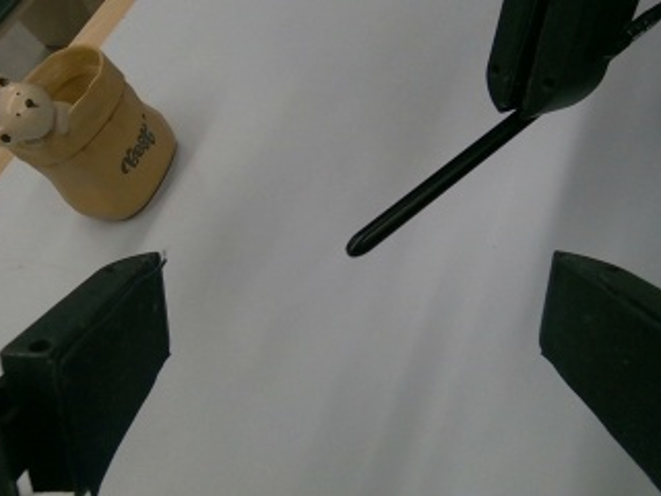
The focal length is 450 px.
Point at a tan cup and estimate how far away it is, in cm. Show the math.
Location: (106, 160)
Edges: (28, 76), (153, 191)
Size in the image = √((153 − 28)² + (191 − 76)²) = 170 px
Physical size ≈ 10.2 cm
Distance = focal length × physical size ÷ size in the image = 450 × 10.2 ÷ 170 = 27.0 cm
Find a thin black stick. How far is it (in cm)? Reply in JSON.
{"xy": [467, 160], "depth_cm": 12.3}
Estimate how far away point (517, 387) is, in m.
0.179
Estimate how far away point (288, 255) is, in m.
0.245
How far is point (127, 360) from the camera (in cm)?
8.0
